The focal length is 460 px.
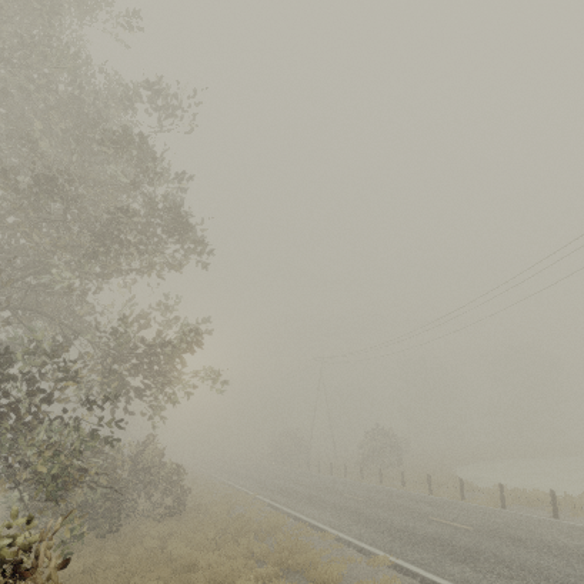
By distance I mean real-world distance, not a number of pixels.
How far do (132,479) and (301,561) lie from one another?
10.8 meters

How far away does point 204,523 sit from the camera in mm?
16156

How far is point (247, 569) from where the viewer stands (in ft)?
37.3

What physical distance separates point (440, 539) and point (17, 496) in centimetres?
1318

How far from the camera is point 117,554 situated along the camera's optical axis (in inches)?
520

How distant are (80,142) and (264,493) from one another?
1963 cm

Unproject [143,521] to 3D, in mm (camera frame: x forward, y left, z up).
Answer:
(18008, 6120, -9569)

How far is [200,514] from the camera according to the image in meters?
18.2

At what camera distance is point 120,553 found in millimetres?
13123

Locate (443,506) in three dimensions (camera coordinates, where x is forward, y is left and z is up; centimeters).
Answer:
(1782, -630, -896)

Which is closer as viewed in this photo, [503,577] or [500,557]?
[503,577]

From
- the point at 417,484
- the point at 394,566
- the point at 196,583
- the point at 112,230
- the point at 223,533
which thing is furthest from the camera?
the point at 417,484

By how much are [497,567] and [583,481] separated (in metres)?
22.8

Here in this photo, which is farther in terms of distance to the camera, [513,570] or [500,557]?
[500,557]

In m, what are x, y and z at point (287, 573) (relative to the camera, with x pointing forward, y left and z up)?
(11.00, 0.11, -7.31)

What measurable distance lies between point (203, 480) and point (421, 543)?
2552cm

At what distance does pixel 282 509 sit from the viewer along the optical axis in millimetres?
19690

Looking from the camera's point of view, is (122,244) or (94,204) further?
(94,204)

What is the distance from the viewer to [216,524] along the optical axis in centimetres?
1523

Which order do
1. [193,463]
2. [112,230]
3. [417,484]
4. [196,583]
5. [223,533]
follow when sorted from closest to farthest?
[196,583], [112,230], [223,533], [417,484], [193,463]
